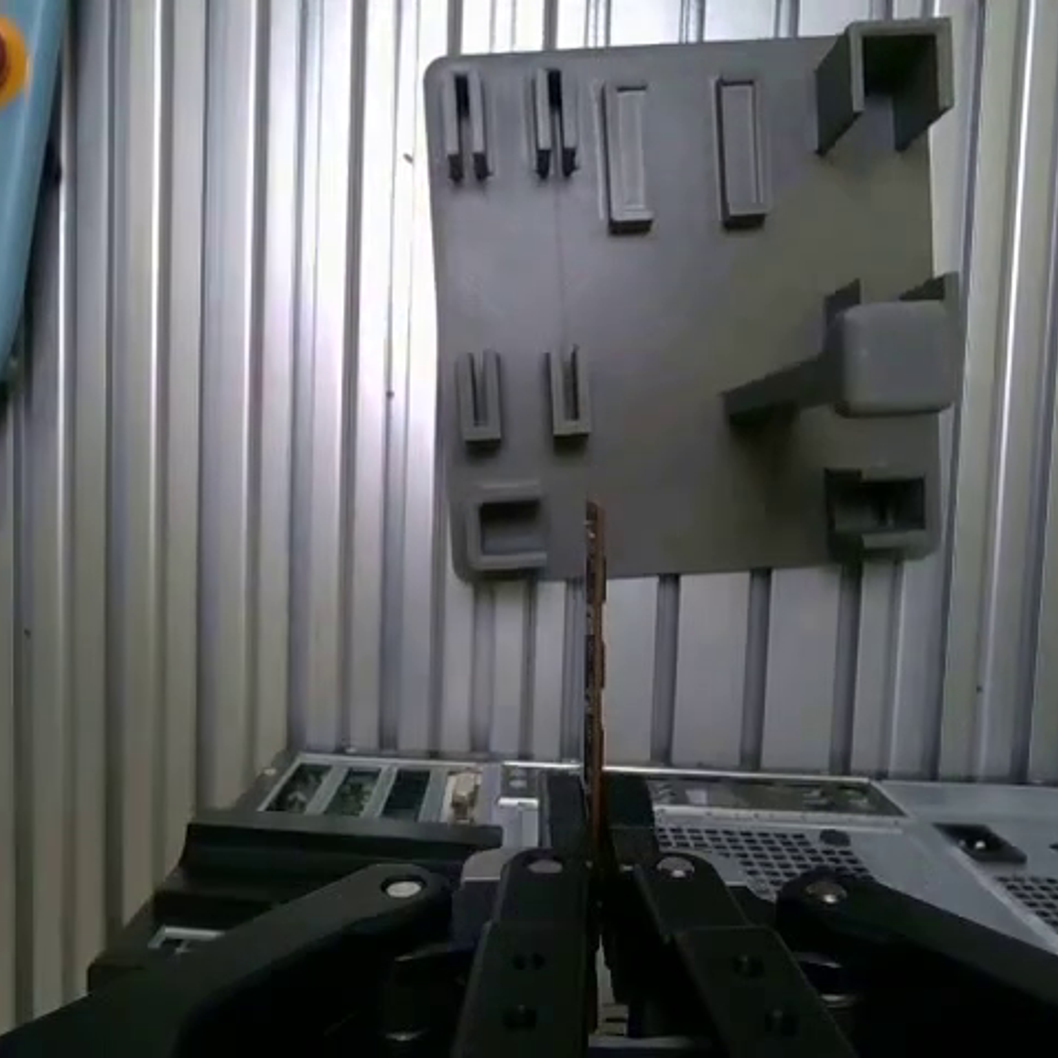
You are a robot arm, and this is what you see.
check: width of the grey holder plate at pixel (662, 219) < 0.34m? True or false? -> True.
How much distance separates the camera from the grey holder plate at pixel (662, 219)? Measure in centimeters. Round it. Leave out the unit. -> 36
